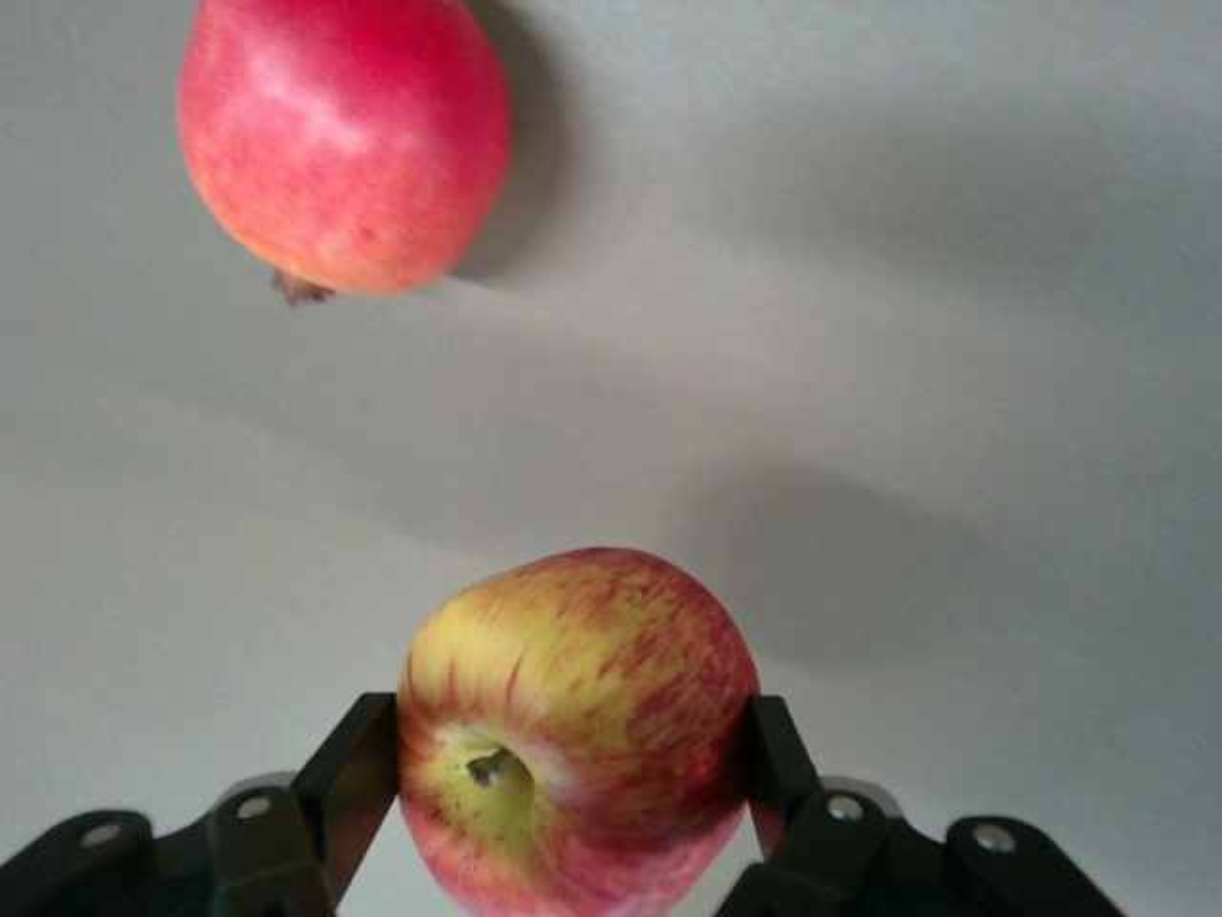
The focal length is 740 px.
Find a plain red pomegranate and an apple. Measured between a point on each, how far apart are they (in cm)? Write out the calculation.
Plain red pomegranate: pixel (346, 123), depth ≈ 15.1 cm
Apple: pixel (575, 692), depth ≈ 12.7 cm
Difference in the image plane ≈ 12.0 cm
Depth difference = 15.1 - 12.7 = 2.4 cm
Distance = √(difference in the image plane² + depth difference²) = √(12.0² + 2.4²) = 12.2 cm
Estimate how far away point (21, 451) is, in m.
0.327
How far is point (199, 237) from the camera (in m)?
0.253
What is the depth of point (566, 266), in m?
0.222
